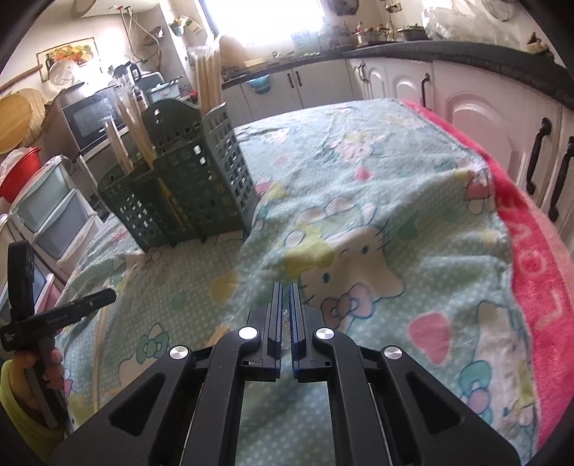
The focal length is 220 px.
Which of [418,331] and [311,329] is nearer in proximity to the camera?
[311,329]

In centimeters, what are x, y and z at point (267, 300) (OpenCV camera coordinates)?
(-1.3, 4.5, 15.0)

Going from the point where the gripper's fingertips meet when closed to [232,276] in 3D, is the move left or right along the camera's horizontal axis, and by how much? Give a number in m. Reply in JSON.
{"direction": "left", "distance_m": 0.047}

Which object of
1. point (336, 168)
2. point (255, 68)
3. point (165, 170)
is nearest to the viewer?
point (165, 170)

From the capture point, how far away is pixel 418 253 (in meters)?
0.146

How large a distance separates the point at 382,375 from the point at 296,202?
18.4 centimetres

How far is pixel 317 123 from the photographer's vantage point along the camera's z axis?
417 mm

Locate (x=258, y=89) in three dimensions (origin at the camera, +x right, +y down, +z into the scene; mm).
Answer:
(-201, -1079, 1362)

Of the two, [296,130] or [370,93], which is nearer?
[296,130]

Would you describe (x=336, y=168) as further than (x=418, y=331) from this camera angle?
Yes

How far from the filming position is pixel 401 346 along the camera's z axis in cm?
10.6

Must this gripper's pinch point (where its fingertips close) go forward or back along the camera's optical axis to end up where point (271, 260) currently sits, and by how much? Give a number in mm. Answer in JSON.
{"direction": "forward", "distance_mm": 32}

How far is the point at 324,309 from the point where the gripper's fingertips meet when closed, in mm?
29

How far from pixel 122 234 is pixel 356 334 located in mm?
416

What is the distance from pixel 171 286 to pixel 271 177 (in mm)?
188

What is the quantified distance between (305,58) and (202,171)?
167.9cm

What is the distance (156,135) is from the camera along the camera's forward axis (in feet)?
0.723

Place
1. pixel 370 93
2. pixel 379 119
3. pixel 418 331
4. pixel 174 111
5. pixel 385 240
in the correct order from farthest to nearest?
pixel 370 93
pixel 379 119
pixel 174 111
pixel 385 240
pixel 418 331

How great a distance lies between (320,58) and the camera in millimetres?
1211

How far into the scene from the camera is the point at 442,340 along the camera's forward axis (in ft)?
0.321

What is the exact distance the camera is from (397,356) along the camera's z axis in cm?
6.2

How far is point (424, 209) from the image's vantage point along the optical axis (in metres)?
0.158

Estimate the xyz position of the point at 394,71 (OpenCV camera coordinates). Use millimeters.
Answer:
(401, -602, 565)

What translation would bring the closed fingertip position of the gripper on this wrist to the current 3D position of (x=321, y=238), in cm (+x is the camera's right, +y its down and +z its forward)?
(2.6, -3.5, 3.1)

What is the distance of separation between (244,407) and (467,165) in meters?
0.327

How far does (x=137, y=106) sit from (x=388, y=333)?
33.8cm

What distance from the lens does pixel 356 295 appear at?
134 mm
